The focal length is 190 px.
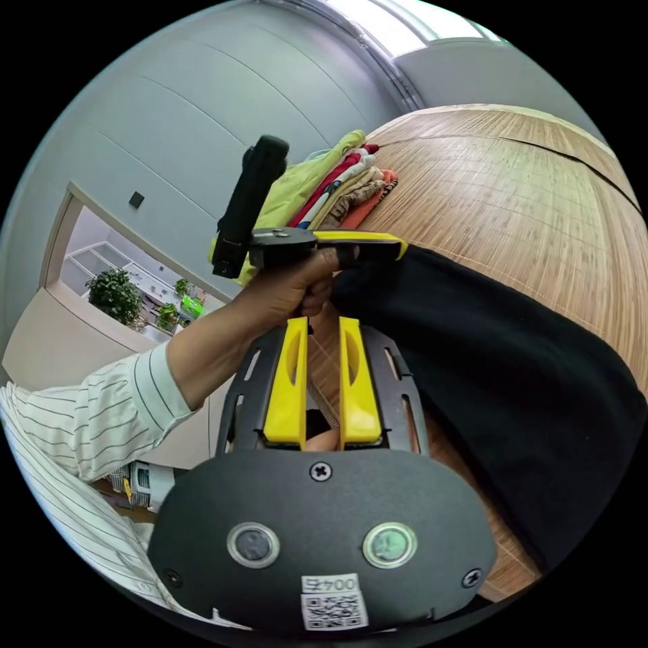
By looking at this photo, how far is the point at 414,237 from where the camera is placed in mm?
298

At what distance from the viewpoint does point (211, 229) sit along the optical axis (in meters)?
1.396

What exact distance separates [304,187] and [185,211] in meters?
1.630

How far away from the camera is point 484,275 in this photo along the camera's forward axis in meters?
0.184

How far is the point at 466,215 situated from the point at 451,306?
0.681 ft

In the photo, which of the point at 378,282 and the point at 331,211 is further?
the point at 331,211

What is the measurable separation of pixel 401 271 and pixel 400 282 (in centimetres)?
2.2

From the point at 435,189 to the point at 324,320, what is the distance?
0.397 meters

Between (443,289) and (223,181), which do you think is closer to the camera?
(443,289)

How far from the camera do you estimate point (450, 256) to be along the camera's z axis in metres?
0.238

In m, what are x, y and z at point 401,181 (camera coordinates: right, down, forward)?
(0.214, -0.414, 0.412)

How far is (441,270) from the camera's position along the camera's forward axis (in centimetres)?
22.6

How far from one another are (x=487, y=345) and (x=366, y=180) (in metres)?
0.451

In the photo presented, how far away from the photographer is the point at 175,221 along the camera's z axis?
46.69 inches

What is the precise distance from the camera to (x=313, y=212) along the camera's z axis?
0.343 m

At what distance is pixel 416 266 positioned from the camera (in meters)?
0.253

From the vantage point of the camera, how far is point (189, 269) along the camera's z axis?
1.481 metres

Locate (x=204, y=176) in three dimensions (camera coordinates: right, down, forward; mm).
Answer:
(-1024, -1291, 1087)

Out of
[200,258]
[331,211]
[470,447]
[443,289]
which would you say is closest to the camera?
[470,447]

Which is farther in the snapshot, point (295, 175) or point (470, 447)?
point (295, 175)

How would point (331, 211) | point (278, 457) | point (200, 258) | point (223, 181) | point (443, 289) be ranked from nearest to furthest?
point (278, 457)
point (443, 289)
point (331, 211)
point (223, 181)
point (200, 258)

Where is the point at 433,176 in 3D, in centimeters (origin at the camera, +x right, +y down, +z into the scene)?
(27.7, -39.2, 34.3)

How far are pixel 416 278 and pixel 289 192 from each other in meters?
0.371
